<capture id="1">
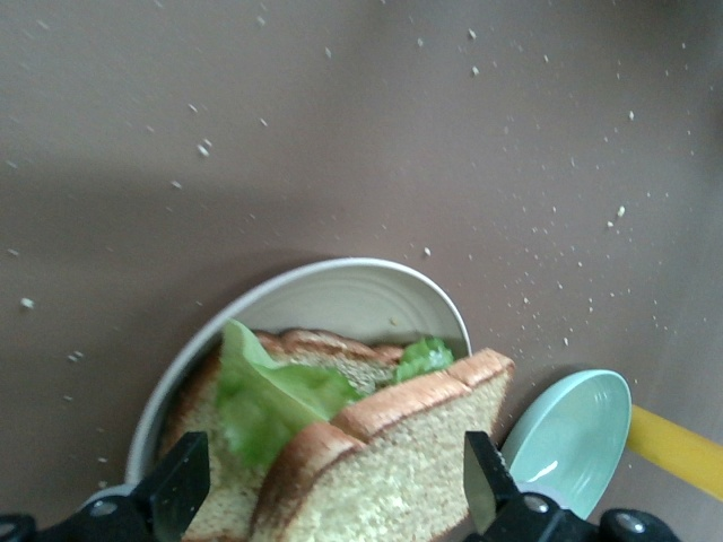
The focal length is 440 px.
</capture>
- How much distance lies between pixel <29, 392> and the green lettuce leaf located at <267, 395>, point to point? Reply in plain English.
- A straight line from pixel <29, 392> to the green lettuce leaf located at <267, 395> would be 95 mm long.
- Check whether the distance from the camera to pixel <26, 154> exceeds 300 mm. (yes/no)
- No.
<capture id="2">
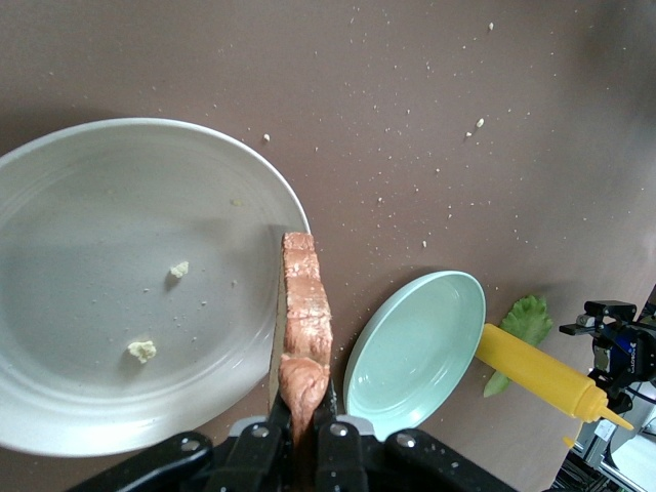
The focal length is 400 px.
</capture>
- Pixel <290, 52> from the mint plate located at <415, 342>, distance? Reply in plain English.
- The vector from pixel <290, 52> to the mint plate located at <415, 342> has a length of 324 mm.
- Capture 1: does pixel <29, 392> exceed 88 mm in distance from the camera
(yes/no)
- Yes.
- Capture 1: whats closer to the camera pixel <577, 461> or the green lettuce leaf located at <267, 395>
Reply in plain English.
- Comparing pixel <577, 461> with the green lettuce leaf located at <267, 395>, the nearer to the camera is the green lettuce leaf located at <267, 395>.
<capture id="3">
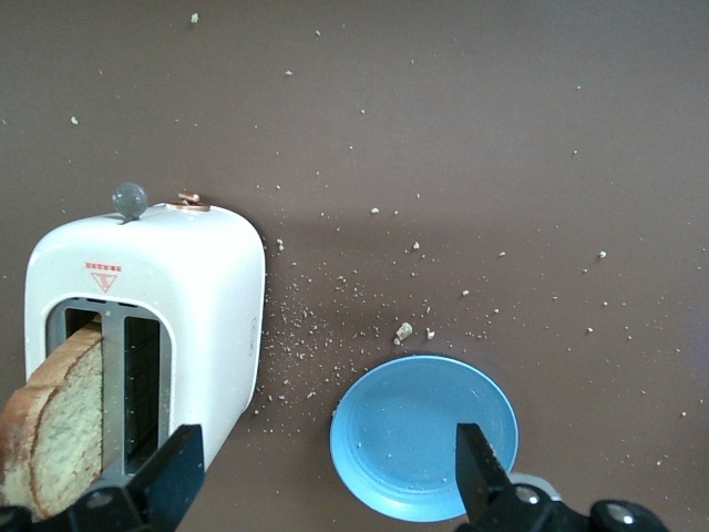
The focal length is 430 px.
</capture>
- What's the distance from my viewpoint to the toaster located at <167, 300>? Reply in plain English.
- From the look of it, the toaster located at <167, 300> is 281 mm from the camera.
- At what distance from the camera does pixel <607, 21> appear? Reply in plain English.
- The camera sees pixel <607, 21> at a depth of 379 mm.
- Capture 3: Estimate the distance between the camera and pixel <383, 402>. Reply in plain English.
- Seen from the camera, pixel <383, 402> lies at a depth of 461 mm.
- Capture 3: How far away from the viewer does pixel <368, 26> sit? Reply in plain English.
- From where the picture was taken, pixel <368, 26> is about 387 mm away.
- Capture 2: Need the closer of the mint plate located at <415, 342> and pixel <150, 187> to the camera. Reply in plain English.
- Of the mint plate located at <415, 342> and pixel <150, 187>, the lower depth value goes to pixel <150, 187>.
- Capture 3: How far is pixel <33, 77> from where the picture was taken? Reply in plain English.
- Pixel <33, 77> is at a depth of 407 mm.
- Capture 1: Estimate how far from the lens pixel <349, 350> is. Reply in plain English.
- The distance from the camera to pixel <349, 350> is 242 mm.
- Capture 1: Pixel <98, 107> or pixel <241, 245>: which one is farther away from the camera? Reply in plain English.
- Out of pixel <98, 107> and pixel <241, 245>, the one further from the camera is pixel <241, 245>.
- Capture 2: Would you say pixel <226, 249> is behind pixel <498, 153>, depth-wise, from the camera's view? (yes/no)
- No.
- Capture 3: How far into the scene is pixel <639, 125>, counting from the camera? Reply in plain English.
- Looking through the camera, pixel <639, 125> is about 396 mm away.
